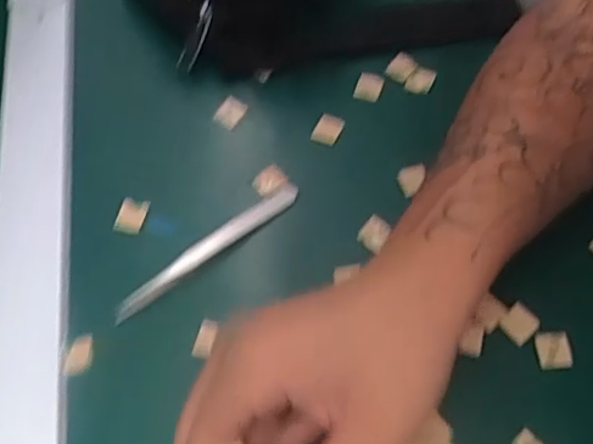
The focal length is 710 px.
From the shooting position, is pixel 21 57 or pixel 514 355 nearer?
pixel 514 355

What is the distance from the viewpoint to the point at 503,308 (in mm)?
366

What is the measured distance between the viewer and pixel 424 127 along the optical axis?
0.470 m

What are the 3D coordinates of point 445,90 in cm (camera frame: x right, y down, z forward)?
(9.5, -8.4, 45.5)

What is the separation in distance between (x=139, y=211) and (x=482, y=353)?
20.2 cm

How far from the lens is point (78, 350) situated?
0.357 meters

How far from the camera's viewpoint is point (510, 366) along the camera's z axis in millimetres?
352

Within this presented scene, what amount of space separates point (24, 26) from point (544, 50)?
0.358 metres

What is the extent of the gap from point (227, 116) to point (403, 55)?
12.3cm

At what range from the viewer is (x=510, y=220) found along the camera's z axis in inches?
12.40

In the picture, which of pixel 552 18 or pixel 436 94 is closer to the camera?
pixel 552 18

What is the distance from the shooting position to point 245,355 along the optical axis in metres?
0.269

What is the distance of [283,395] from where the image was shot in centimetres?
25.8

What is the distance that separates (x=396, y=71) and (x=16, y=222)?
1.145 feet

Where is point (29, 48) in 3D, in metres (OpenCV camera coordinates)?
(-0.194, -0.127, 0.518)

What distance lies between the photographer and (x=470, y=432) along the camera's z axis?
33.4 centimetres

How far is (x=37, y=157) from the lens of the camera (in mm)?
569

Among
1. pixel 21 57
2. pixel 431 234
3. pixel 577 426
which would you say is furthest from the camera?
pixel 21 57

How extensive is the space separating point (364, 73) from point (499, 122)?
131 millimetres

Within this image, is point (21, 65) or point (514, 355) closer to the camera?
point (514, 355)

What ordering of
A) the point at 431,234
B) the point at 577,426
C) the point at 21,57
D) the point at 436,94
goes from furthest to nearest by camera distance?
1. the point at 21,57
2. the point at 436,94
3. the point at 577,426
4. the point at 431,234

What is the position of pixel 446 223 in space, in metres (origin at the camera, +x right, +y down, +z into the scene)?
(0.064, 0.001, 0.305)

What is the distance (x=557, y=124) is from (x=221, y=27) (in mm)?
245
